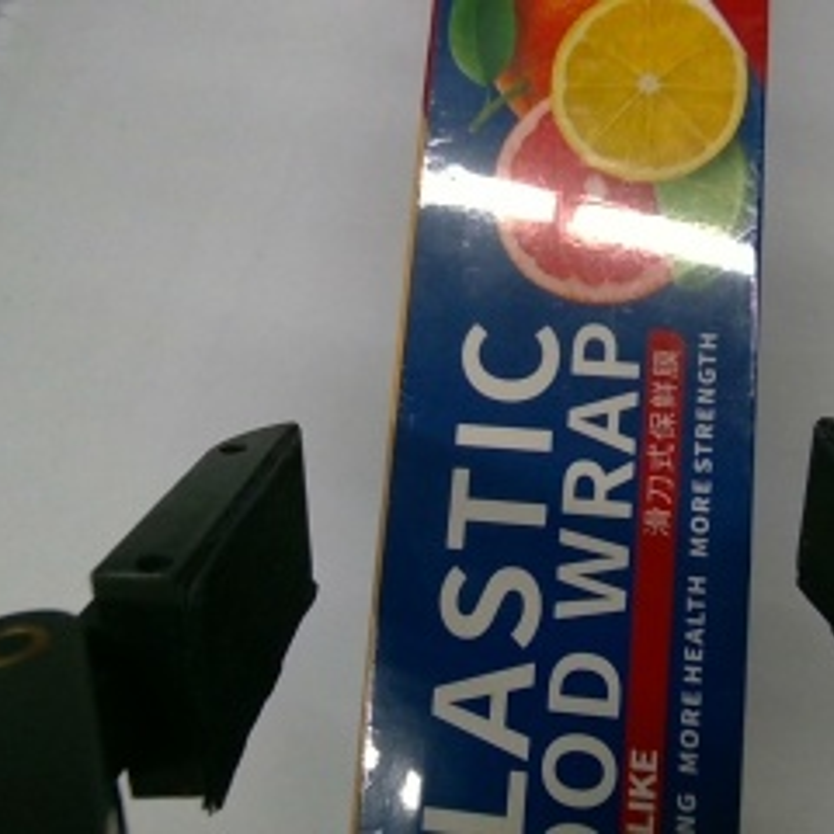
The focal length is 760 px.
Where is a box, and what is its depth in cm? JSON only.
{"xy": [561, 616], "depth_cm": 10.2}
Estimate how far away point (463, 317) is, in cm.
11.0
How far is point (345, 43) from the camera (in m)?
0.179
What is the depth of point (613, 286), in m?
0.108
